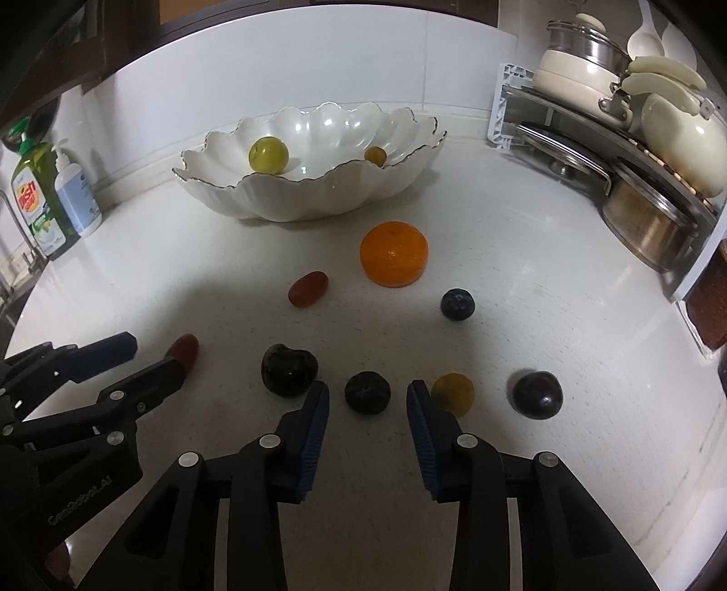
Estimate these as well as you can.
The orange at (395, 251) less wide than 2.9 inches?
Answer: Yes
Is it the round dark fruit at (289, 372) or the green fruit at (268, 152) that's farther from the camera?
Answer: The green fruit
